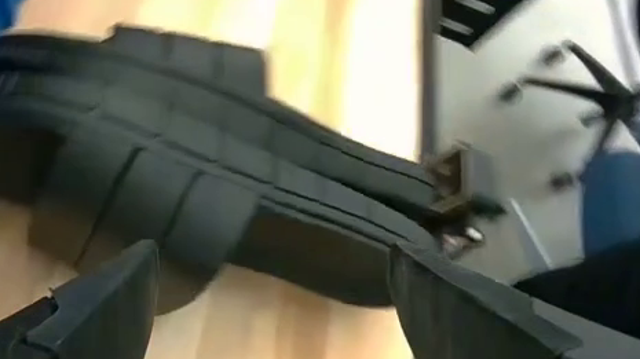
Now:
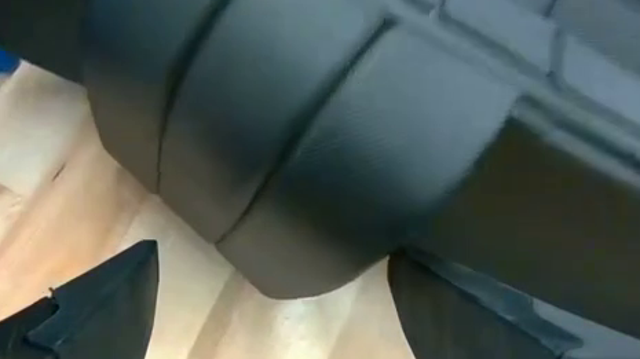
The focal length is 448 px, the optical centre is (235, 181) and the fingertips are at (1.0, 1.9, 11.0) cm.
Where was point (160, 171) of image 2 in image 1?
[85, 250]
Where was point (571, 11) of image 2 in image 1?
[279, 146]
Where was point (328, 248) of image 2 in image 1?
[186, 278]
